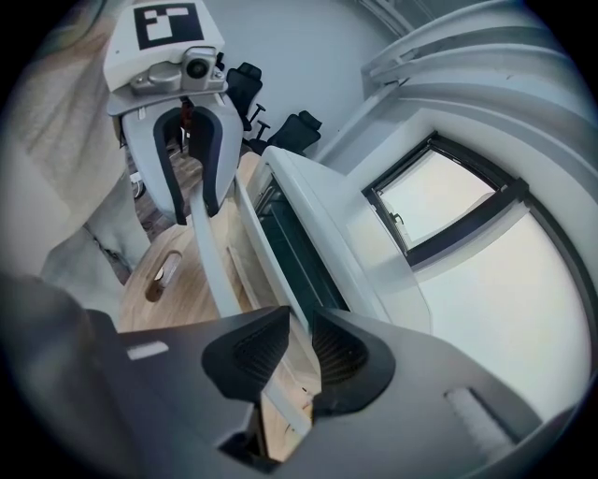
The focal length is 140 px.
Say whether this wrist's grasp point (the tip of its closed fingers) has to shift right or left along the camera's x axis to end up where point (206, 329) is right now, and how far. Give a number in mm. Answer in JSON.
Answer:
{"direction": "left", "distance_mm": 40}

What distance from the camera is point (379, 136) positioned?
3.557 ft

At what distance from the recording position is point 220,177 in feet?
0.32

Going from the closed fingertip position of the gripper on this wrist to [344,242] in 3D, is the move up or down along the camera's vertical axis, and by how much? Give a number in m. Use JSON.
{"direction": "up", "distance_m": 0.048}

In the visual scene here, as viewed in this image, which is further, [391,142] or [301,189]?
[391,142]

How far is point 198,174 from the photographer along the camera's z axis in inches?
47.94

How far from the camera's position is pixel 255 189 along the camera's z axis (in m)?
0.20

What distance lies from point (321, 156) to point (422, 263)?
5.620 feet

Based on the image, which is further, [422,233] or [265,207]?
[422,233]

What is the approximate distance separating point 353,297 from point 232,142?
0.17 meters

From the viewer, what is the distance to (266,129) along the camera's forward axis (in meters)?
1.77

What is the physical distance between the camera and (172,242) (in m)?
0.25

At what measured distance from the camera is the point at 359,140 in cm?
141.6

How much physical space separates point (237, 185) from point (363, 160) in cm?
138.7

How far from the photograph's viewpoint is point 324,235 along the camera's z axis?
13.0 cm

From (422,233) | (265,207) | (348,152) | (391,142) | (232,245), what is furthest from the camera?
(348,152)

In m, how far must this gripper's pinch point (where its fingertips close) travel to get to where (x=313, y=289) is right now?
0.09

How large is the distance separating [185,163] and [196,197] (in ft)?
5.79

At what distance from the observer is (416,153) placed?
94.3 cm

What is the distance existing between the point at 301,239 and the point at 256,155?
25.26 inches

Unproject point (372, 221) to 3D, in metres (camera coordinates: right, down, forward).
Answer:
(0.134, -0.031, 0.249)

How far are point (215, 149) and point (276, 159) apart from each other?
7.9cm

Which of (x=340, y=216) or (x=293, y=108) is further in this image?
(x=293, y=108)

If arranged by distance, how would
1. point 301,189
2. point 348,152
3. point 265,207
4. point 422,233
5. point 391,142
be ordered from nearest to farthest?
point 301,189 < point 265,207 < point 422,233 < point 391,142 < point 348,152

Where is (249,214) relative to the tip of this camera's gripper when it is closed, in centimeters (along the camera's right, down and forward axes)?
(-4.3, -7.5, 2.3)

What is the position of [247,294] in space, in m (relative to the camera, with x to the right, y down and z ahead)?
(-0.121, 0.126, 0.291)

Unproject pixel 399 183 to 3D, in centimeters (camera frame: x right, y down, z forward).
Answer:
(90.6, -49.7, 110.4)
